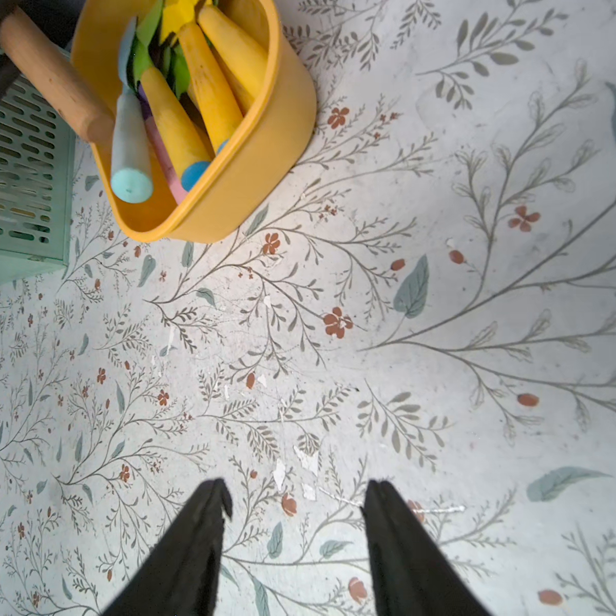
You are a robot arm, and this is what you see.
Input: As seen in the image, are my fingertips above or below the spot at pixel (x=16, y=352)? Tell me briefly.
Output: In the image, the fingertips are below the spot at pixel (x=16, y=352).
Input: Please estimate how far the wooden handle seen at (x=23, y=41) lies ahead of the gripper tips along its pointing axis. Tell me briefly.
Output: 0.180 m more.
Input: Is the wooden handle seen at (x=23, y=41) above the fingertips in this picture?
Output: Yes.
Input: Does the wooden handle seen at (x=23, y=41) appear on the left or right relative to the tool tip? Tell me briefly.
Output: Left, as far as I can tell.
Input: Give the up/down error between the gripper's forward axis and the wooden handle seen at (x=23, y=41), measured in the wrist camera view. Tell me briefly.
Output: Move 0.125 m up.
